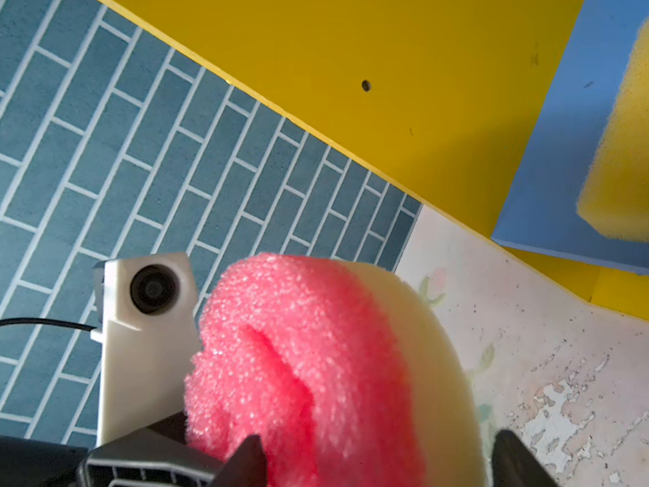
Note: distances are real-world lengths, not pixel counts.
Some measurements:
The direct distance between point column 145, row 162 and point column 317, row 226 works out to 259 mm.
Between point column 245, row 250 and point column 474, row 87, the one lying at greater depth is point column 245, row 250.
Depth-wise, of point column 632, row 315 and point column 317, row 226, the nearer is point column 632, row 315.
For point column 392, row 11 versus point column 412, row 457, the deeper object is point column 392, row 11.
The depth of point column 145, row 162 is 547 mm.
The 3D distance between point column 392, row 11 and point column 474, row 87 comes to 72 mm.
Measured point to point, point column 632, row 315 and point column 412, row 457 are 304 mm apart.
